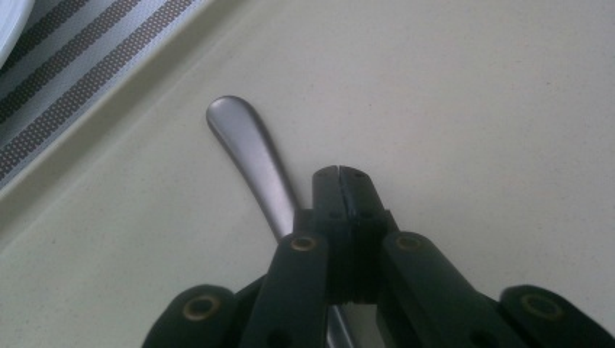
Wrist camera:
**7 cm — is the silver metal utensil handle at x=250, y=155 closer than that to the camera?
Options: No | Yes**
No

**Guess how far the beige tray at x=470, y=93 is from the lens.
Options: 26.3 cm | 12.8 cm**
12.8 cm

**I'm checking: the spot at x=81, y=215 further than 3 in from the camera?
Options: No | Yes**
Yes

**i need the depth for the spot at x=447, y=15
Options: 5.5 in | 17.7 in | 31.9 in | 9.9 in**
5.5 in

